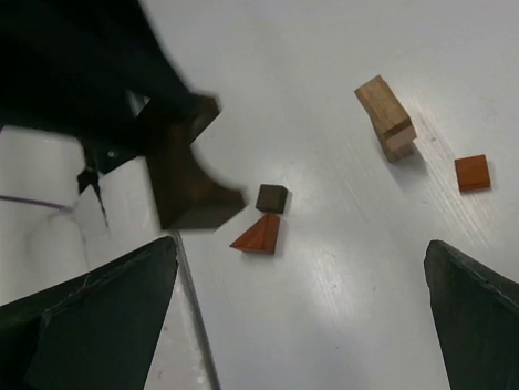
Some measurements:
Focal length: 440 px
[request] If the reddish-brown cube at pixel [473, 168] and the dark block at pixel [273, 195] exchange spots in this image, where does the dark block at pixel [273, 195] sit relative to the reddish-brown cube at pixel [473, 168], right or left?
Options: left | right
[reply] right
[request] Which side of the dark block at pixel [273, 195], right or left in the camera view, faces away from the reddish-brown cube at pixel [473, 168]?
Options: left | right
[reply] left
